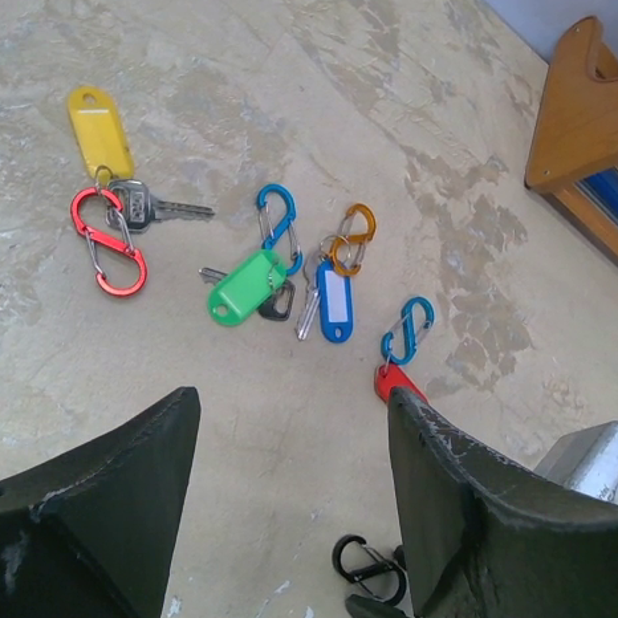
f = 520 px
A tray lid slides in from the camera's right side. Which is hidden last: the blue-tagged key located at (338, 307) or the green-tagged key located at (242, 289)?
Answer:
the green-tagged key
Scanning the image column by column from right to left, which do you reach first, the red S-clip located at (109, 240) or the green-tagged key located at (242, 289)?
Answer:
the green-tagged key
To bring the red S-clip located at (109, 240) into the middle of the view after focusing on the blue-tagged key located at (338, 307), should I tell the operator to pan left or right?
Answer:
left
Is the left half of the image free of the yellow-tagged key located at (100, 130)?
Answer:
no
